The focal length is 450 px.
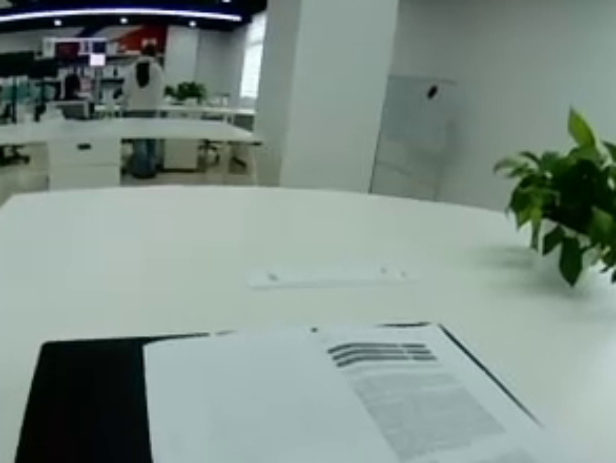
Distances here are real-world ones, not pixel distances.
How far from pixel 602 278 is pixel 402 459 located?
1.074m

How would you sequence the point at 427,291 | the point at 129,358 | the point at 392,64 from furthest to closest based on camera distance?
the point at 392,64 → the point at 427,291 → the point at 129,358

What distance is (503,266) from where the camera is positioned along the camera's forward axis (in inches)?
36.59

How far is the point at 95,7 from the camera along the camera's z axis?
5.622 metres

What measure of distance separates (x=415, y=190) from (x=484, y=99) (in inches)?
39.26

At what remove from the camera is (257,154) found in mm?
3322

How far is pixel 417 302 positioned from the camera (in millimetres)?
645

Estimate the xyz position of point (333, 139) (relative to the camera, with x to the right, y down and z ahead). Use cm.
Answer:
(18.6, -66.0, 313.4)

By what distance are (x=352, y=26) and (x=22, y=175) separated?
11.948 ft

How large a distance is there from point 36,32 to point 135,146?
3326mm

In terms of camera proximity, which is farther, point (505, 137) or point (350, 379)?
point (505, 137)

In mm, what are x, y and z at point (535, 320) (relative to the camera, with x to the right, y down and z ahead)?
(384, 128, 666)

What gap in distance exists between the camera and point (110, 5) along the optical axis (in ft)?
18.903

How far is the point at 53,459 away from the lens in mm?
256

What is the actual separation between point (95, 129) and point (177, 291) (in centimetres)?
229.0

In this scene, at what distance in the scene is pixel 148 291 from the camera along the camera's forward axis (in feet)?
1.772

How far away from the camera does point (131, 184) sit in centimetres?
437.6

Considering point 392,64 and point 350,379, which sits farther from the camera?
point 392,64

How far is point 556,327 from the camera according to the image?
659mm

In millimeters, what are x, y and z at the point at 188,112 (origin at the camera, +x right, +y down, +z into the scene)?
(-1356, -1453, 5003)

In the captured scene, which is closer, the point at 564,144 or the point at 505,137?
the point at 564,144

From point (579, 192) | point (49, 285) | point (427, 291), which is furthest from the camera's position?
point (579, 192)

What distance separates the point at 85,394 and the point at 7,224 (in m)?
0.581
